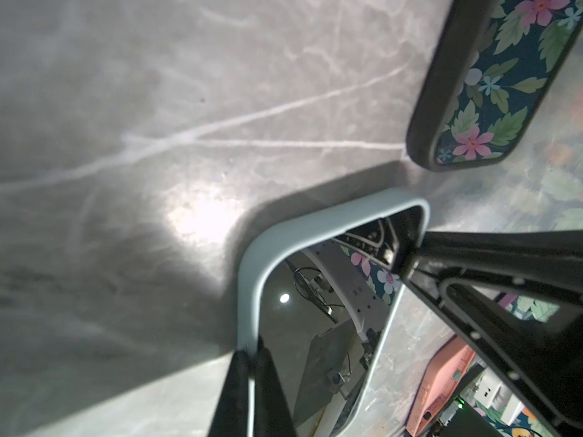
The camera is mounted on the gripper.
I'm teleoperating. How do I nudge the gripper in its own frame to get to the pale blue phone case located at <250, 259>?
a: left by 0.0 cm, up by 3.7 cm, forward by 0.5 cm
b: left by 0.0 cm, down by 3.7 cm, forward by 0.5 cm
a
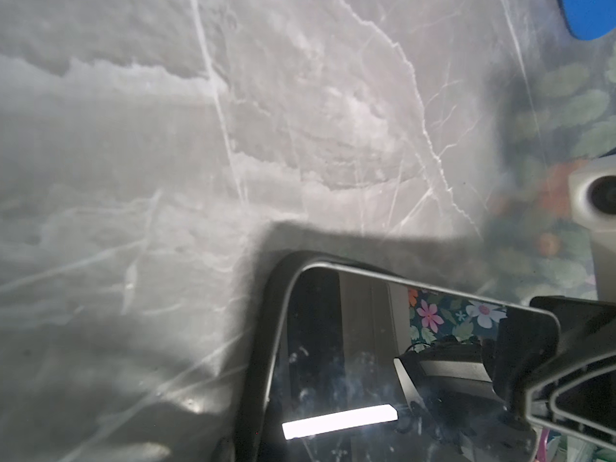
I'm teleoperating. How do I nudge the gripper in its own frame to get to the phone case located at <259, 350>?
a: left by 0.1 cm, up by 2.2 cm, forward by 1.9 cm
b: left by 0.1 cm, down by 2.2 cm, forward by 1.9 cm
a
